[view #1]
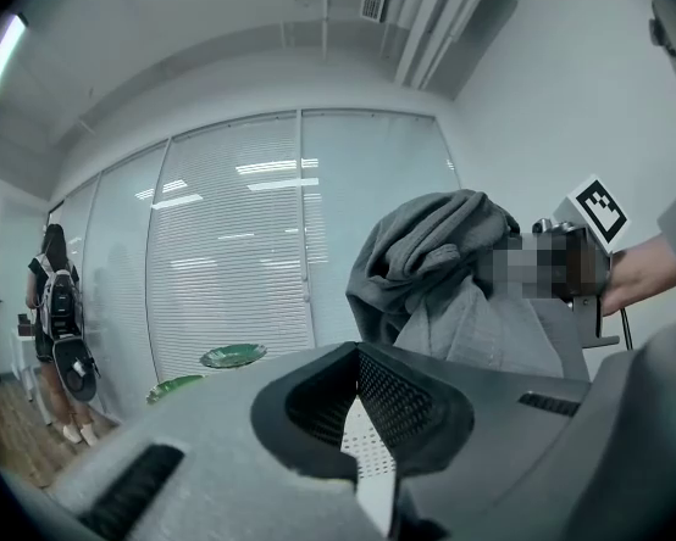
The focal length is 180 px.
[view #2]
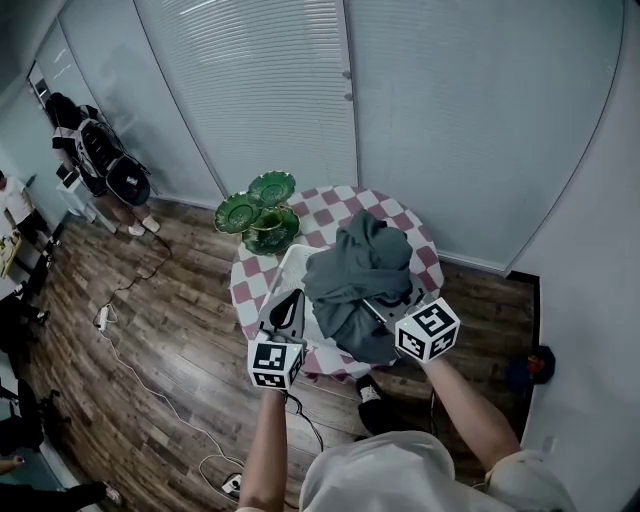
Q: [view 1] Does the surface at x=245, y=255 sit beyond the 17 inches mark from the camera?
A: yes
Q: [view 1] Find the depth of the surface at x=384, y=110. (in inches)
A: 41.8 inches
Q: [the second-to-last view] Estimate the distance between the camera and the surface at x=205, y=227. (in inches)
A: 38.4 inches
